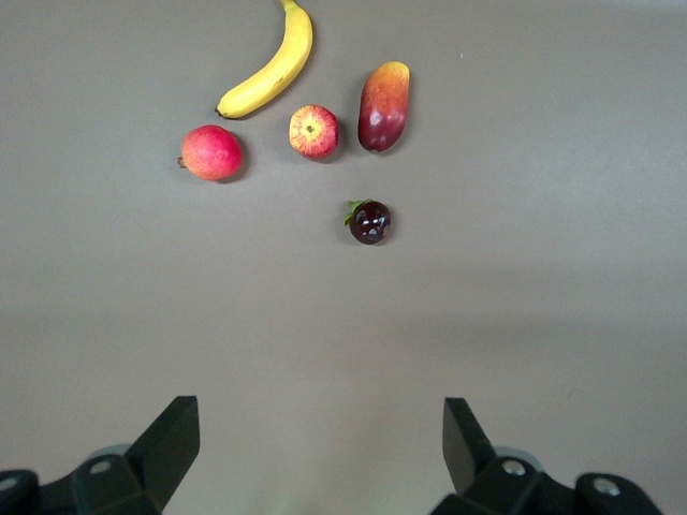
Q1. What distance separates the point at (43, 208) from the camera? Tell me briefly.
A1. 63.6 centimetres from the camera.

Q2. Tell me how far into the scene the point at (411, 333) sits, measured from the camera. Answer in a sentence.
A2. I'd estimate 63.3 centimetres.

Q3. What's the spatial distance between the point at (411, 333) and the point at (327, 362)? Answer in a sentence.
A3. They're about 13.7 centimetres apart.

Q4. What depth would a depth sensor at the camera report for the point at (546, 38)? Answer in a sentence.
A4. The point at (546, 38) sits about 57.4 centimetres away.

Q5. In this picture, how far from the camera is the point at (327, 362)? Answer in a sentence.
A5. It's 64.5 centimetres away.

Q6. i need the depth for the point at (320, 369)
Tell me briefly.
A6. Roughly 64.7 centimetres from the viewpoint.

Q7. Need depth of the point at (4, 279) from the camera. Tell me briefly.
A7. Roughly 65.3 centimetres.

